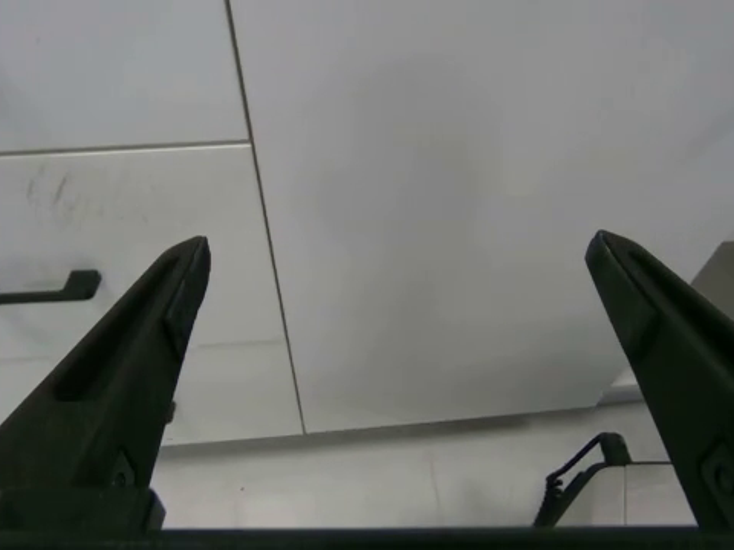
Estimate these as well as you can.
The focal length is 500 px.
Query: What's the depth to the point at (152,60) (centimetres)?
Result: Roughly 27.4 centimeters
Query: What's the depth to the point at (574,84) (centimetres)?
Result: Roughly 30.8 centimeters
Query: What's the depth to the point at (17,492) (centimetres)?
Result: Roughly 6.3 centimeters
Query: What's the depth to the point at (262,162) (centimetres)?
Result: Roughly 32.8 centimeters
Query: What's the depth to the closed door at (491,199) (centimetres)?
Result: Roughly 37.0 centimeters
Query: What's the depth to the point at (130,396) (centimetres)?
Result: Roughly 8.2 centimeters
